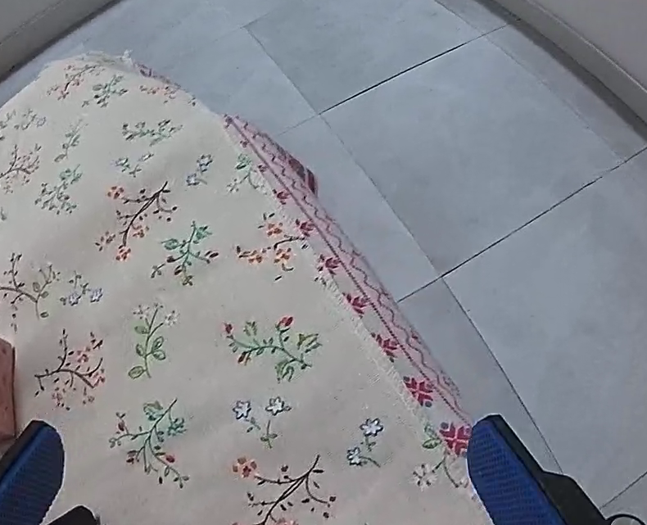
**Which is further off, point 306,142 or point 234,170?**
point 306,142

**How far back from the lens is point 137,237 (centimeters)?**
30.9 cm

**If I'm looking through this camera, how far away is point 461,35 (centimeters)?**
71.3 cm

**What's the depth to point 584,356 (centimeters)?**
46.7 cm

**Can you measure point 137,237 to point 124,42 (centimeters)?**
80.8 cm

